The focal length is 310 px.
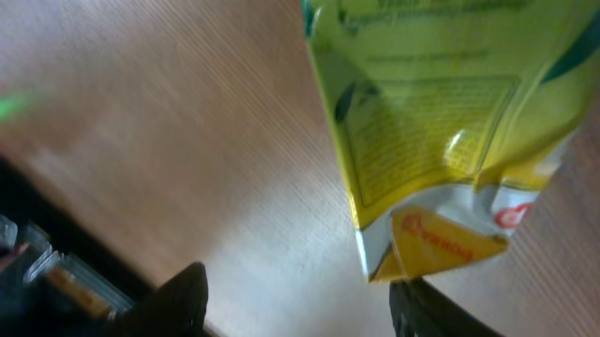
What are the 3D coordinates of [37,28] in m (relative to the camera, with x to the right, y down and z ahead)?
(-0.131, -0.070, 0.153)

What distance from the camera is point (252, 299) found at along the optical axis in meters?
0.230

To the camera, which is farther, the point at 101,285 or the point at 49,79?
the point at 101,285

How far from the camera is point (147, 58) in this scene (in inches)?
5.43

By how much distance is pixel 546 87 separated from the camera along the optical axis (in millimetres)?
88

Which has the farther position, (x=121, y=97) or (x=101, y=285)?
(x=101, y=285)

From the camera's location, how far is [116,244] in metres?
0.266

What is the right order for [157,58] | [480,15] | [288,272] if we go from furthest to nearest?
[288,272] > [157,58] > [480,15]

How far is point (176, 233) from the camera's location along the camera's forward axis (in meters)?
0.217

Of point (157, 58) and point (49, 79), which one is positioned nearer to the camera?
point (157, 58)

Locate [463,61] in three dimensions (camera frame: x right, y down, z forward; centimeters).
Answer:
(5.0, -3.2, 9.0)

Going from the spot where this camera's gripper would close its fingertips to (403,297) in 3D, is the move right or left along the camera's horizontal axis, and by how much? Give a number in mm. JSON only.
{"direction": "right", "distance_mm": 29}

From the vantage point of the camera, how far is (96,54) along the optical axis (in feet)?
0.486

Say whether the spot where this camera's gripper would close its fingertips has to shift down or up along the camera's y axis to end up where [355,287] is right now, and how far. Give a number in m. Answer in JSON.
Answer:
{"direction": "down", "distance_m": 0.035}

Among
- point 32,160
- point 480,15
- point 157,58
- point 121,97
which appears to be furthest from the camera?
point 32,160

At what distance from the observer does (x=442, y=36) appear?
0.291 feet

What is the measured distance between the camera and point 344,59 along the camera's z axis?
99 mm

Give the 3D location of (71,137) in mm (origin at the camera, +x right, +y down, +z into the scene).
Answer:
(-147, -20, 197)

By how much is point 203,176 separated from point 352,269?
0.097 metres

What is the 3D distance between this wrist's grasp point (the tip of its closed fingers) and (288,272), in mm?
103

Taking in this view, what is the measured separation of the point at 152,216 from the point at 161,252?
4.3cm

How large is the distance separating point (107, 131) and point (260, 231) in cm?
10.8

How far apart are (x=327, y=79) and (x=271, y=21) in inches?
1.17

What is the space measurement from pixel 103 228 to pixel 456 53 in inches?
11.24

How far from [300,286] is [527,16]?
176mm

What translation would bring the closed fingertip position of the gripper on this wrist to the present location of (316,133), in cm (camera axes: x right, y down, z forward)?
(0.8, -4.9, 3.2)

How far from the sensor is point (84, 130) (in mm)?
187
